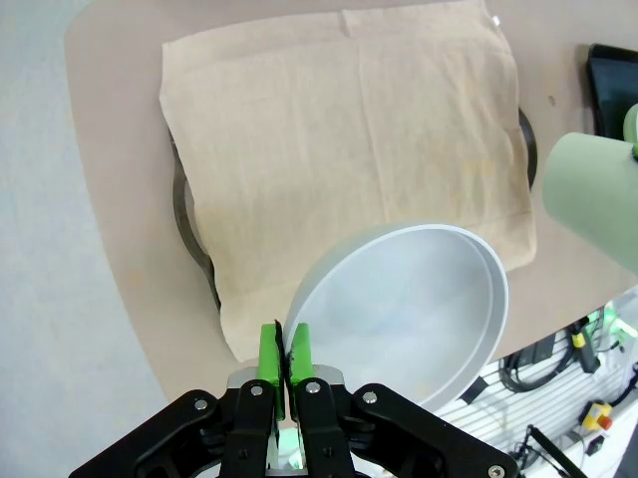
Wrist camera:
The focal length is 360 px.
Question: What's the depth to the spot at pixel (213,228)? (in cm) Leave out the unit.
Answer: 37.3

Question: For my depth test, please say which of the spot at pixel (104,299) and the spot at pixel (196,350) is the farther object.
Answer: spot at pixel (104,299)

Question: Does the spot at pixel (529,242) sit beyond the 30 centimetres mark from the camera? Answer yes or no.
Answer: Yes.

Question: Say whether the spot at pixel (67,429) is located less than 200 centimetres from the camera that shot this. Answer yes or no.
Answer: Yes.

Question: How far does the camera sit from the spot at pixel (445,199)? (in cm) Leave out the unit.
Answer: 40.4

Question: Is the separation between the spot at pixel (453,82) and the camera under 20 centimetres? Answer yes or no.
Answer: No.

